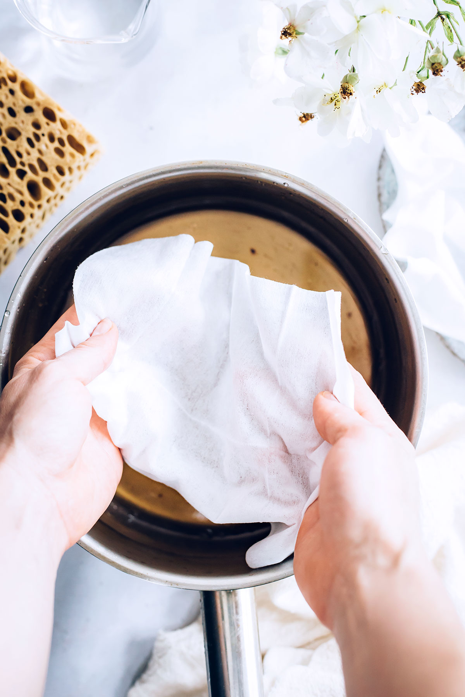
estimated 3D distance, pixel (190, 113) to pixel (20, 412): 0.265 m
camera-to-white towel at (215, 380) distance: 0.391 m
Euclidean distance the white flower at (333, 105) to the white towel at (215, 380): 0.176 m
